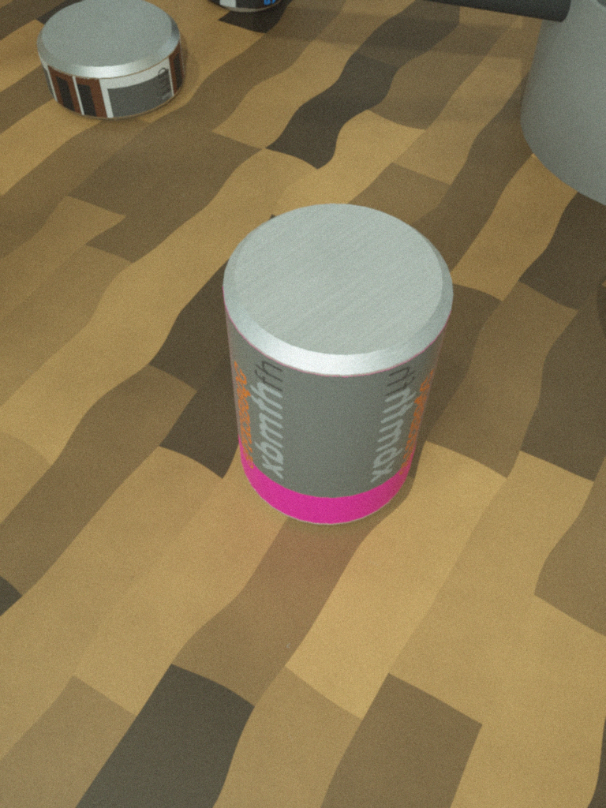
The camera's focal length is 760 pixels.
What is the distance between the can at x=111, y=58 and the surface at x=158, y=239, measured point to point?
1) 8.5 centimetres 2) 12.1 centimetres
2
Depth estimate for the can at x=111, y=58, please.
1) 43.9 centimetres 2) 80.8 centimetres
1
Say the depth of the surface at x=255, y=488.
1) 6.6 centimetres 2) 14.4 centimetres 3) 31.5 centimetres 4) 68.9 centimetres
3
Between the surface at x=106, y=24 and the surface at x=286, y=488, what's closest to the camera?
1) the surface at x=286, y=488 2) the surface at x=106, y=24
1
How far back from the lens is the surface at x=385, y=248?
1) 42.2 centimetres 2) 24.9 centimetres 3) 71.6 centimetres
2
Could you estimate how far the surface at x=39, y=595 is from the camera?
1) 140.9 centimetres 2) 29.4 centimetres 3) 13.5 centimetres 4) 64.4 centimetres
2
